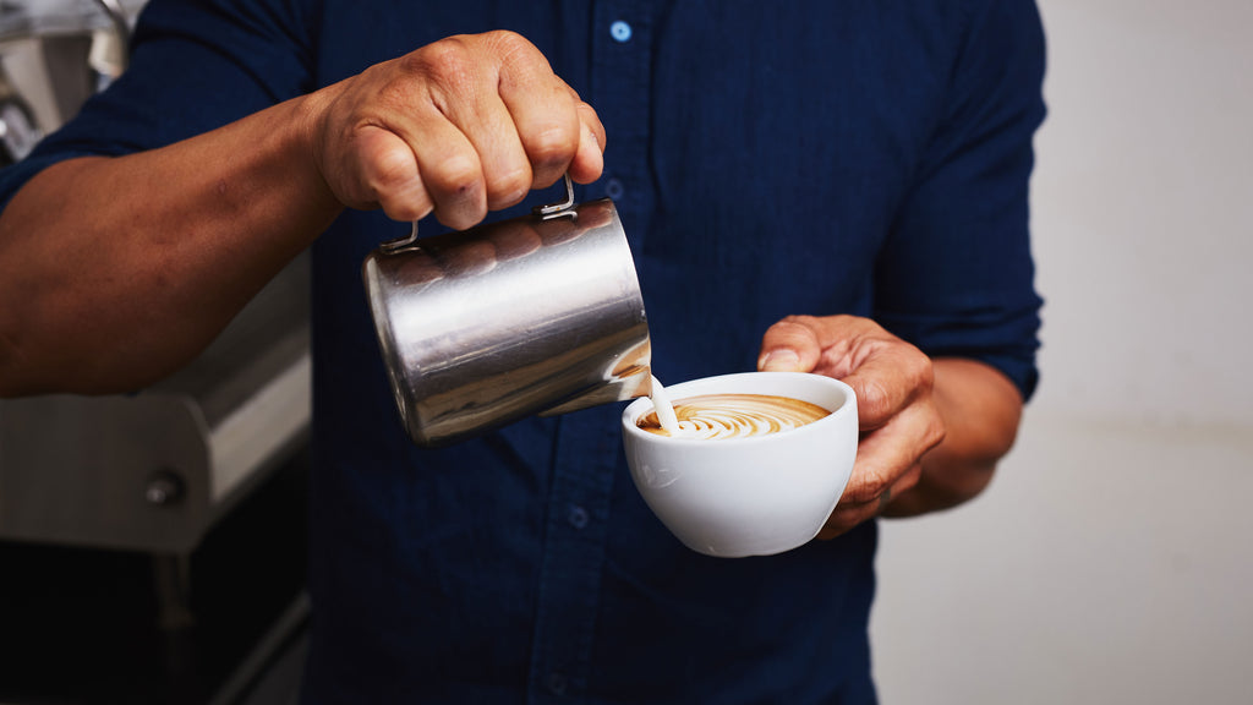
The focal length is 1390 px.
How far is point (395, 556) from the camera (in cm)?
80.3
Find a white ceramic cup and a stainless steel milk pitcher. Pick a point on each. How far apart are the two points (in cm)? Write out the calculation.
White ceramic cup: at (747, 468), depth: about 58.2 cm
Stainless steel milk pitcher: at (510, 318), depth: about 56.6 cm
Offset in the image plane: about 11.6 cm
Depth offset = 58.2 - 56.6 = 1.6 cm
Distance = sqrt(offset in the image plane^2 + depth offset^2) = sqrt(11.6^2 + 1.6^2) = 11.7 cm
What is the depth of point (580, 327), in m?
0.580
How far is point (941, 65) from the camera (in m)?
0.819
